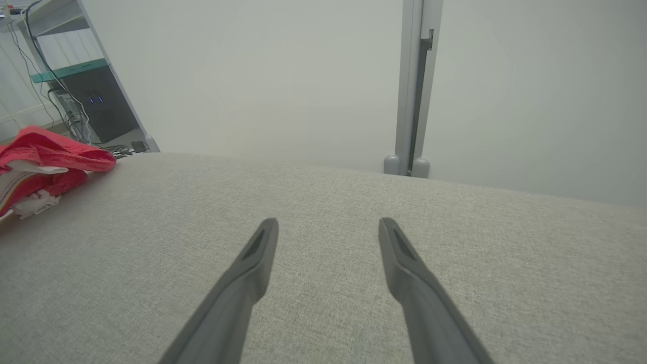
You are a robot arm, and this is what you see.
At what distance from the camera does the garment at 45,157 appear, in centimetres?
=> It's 32.5 cm away.
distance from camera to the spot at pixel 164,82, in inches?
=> About 32.1 in from the camera.
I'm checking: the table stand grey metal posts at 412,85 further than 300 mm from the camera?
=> yep
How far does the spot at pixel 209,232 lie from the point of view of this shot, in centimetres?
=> It's 25.3 cm away.
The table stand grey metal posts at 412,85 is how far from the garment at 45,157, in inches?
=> Roughly 25.0 in.
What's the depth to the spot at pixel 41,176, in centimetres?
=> The depth is 32.4 cm.
